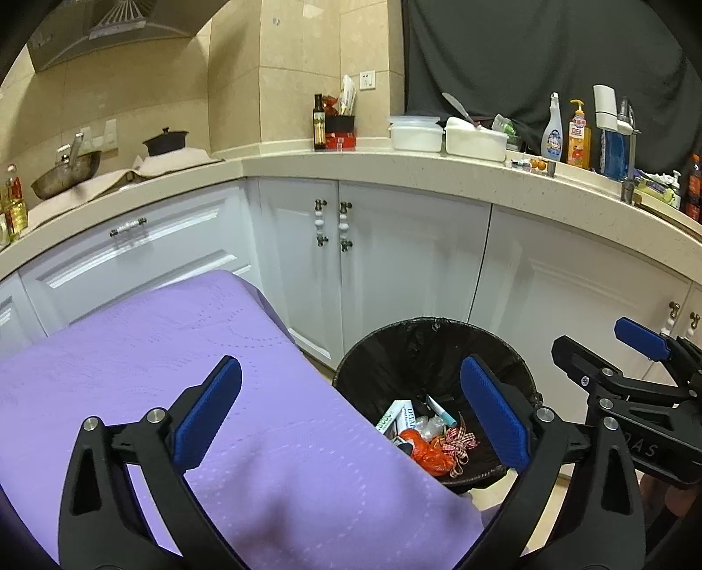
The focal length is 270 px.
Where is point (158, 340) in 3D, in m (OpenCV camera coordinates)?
(-0.245, 0.070, 0.271)

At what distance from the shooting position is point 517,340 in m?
0.457

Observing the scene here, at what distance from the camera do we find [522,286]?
418 mm

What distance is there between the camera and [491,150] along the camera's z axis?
0.546 m

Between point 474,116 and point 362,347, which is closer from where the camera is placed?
point 362,347

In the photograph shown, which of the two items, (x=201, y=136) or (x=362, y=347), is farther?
(x=201, y=136)

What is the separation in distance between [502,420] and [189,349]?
30.5 cm

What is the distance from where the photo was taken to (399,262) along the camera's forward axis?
0.578 metres

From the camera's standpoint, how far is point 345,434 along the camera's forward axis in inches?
7.43

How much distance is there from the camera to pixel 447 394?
0.451m

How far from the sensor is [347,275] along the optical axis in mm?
693

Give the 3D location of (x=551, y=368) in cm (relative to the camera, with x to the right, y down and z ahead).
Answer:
(39.9, 17.1, 41.9)

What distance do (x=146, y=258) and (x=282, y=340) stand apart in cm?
62.6

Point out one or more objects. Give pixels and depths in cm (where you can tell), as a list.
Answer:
- purple cloth (184,351): 26.0 cm
- wok (66,173)

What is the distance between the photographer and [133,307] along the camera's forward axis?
1.084 ft

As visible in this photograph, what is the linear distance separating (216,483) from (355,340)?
65.8cm

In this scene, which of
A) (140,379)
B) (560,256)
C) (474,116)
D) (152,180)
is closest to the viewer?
(140,379)

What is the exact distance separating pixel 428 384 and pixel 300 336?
0.623 meters
